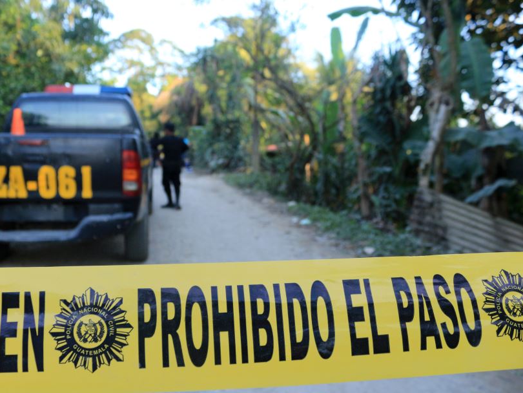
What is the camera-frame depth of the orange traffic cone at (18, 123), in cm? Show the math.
Edge pixels: (18, 107), (18, 135)
Real size across the view: about 32.3 cm
Apparent size = 135 - 107 = 28 px
Focal length: about 480 px
Distance from the camera = focal length * real size / apparent size = 480 * 32.3 / 28 = 553.7 cm
